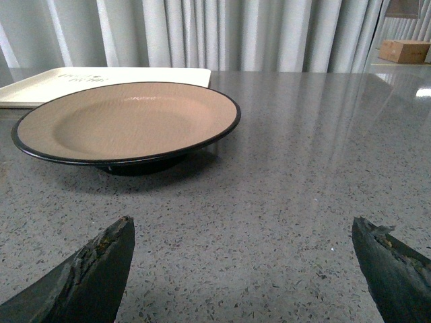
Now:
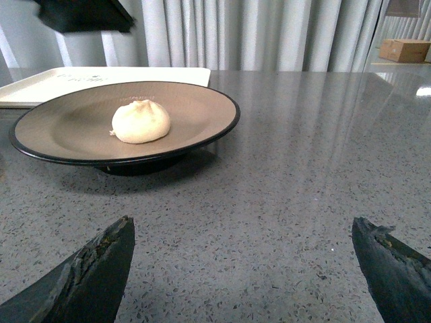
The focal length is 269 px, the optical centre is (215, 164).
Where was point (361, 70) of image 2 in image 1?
[361, 71]
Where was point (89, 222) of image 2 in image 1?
[91, 221]
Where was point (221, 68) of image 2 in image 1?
[222, 68]
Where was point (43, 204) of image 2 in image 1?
[45, 204]
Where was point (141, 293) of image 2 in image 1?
[143, 292]
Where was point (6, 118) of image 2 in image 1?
[7, 118]
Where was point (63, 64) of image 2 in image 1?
[64, 65]
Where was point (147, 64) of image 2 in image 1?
[148, 65]
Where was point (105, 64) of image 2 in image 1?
[106, 65]
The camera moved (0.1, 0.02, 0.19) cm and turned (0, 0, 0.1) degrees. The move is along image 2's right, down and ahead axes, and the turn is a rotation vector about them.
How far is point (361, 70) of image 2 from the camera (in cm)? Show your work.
In image 1: (361, 71)
Lens distortion: small
Corrected for the turn = (361, 71) rotated by (0, 0, -0.1) degrees = (361, 71)
Parallax in y = 71 - 70 = 1 px, too small to triangulate
Depth by eye: about 69.7 cm
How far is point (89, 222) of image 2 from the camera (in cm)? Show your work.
In image 1: (91, 221)
Lens distortion: small
Corrected for the turn = (91, 221) rotated by (0, 0, -0.1) degrees = (91, 221)
Parallax in x = 91 - 89 = 2 px, too small to triangulate
Depth by eye: about 20.5 cm
